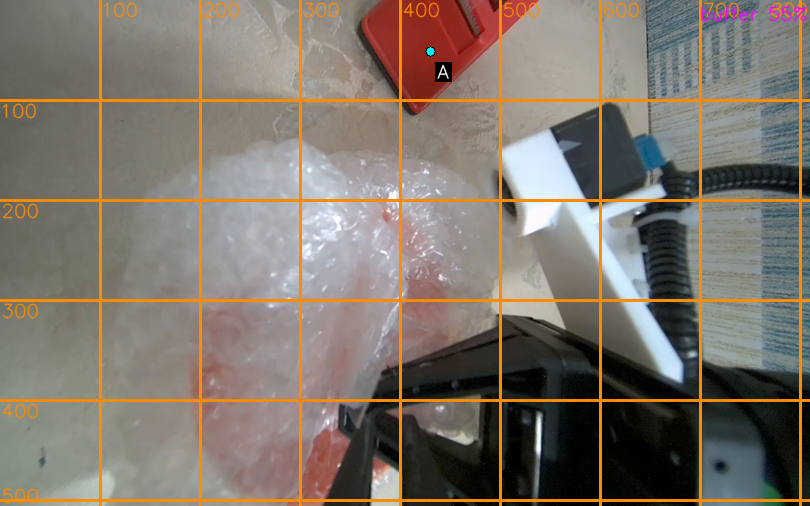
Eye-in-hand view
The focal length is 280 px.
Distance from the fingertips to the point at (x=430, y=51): 0.171 m.
